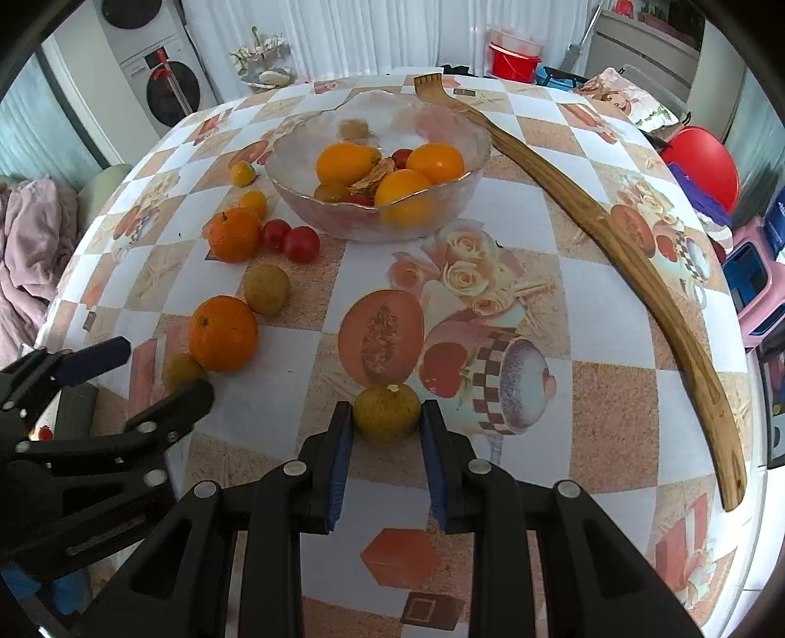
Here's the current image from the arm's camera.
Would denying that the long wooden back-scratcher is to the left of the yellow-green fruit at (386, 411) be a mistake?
No
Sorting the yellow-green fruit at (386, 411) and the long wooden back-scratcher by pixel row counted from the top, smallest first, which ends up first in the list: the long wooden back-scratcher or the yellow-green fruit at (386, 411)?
The long wooden back-scratcher
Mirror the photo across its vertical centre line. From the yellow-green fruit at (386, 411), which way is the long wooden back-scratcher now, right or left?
Left
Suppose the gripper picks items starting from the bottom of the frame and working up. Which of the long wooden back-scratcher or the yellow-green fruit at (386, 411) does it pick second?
The long wooden back-scratcher
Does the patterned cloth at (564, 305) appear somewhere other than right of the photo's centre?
No
